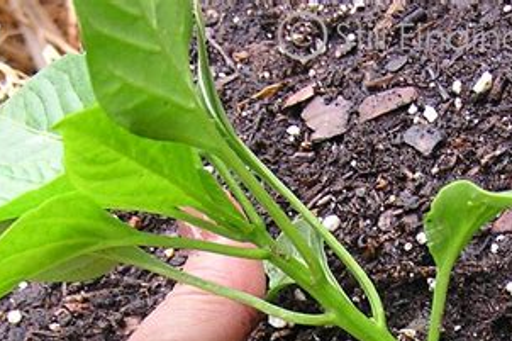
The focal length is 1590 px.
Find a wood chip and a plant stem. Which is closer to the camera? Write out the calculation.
Wood chip: at (387, 102), depth ≈ 48.0 cm
Plant stem: at (233, 294), depth ≈ 37.8 cm
Comparison: 37.8 < 48.0
Closer: plant stem
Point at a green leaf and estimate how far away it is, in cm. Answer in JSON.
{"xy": [12, 265], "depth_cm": 34.0}
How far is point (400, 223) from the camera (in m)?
0.45
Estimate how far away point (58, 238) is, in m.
0.35
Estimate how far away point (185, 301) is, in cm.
45.5
